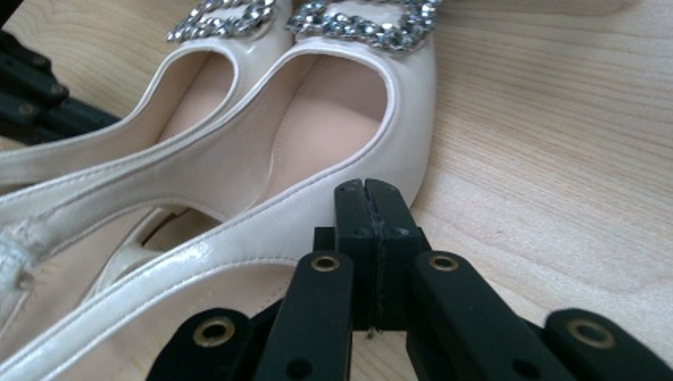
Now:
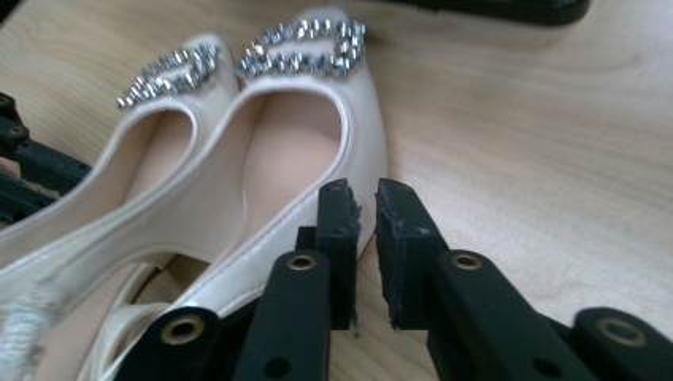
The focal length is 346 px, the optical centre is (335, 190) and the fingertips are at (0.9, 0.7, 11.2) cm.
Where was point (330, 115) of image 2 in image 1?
[378, 92]
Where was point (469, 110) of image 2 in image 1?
[530, 84]
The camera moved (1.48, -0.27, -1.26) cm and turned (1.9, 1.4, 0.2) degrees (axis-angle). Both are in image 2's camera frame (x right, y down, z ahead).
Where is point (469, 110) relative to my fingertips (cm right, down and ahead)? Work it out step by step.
Same point in image 1: (530, 84)
Lens distortion: small
Corrected for the turn = (530, 84) rotated by (-1.9, -1.4, -0.2) degrees = (517, 97)
Disparity in x = 517 - 469 = 48 px
Pixels from centre = 517 - 335 = 182 px
Depth = (focal length * move right - pixels from centre * move ahead) / disparity = (346 * 1.48 - 182 * (-1.26)) / 48 = (512.08 - (-229.32)) / 48 = 741.4 / 48 = 15.4 cm
Right of the camera = (x - centre x) * depth / focal length = (469 - 335) * 15.4 / 346 = 6.0 cm
Down from the camera = (y - centre y) * depth / focal length = (110 - 190) * 15.4 / 346 = -3.6 cm
From the fingertips = (right, down, depth) - fingertips = (6.0, -3.6, 15.4) - (0.9, 0.7, 11.2) = (5.1, -4.3, 4.2) cm
Is that point where the fingertips would close? no
